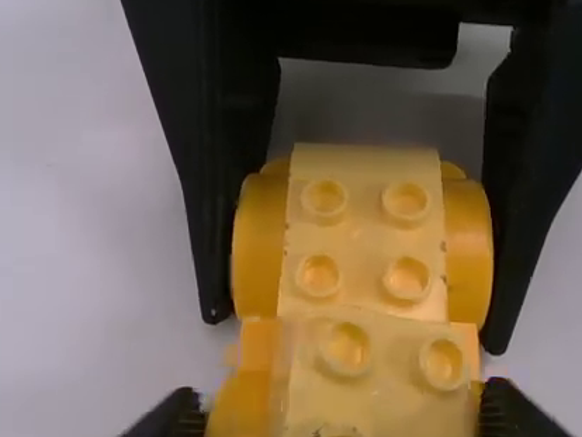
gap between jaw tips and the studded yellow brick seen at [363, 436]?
Approximately 13 millimeters
